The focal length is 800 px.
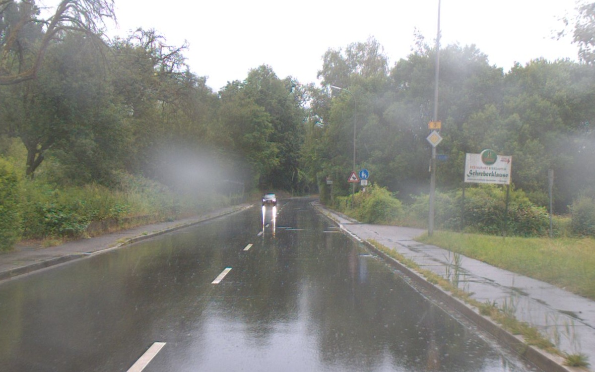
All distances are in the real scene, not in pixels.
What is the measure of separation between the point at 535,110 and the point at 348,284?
22.8m

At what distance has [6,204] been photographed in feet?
62.9

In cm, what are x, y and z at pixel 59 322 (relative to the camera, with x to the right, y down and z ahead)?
(-952, 521, 3215)

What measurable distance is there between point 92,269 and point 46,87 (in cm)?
924

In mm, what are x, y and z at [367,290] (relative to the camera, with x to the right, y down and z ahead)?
(4229, 6040, 48394)

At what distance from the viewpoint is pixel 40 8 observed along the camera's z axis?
3020cm

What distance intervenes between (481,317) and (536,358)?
7.53 feet

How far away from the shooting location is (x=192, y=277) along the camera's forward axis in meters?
56.7

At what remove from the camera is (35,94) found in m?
30.6

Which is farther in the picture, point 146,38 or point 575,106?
point 575,106

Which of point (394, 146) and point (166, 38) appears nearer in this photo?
point (166, 38)

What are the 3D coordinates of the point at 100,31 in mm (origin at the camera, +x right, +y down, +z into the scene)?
(-6814, -5083, 27970)

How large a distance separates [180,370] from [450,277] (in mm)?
7260

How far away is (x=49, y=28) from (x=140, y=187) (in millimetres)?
16252

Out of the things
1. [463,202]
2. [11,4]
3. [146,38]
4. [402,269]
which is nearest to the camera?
[402,269]

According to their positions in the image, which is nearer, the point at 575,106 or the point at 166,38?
the point at 166,38

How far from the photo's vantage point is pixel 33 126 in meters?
32.2

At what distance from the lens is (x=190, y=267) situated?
186 ft

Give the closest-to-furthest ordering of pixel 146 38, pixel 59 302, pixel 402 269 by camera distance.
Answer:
pixel 402 269, pixel 59 302, pixel 146 38

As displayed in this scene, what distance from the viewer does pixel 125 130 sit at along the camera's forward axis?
3467 cm

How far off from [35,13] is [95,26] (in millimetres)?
2716

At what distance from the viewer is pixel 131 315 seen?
34758 mm

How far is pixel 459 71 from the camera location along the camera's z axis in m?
68.6
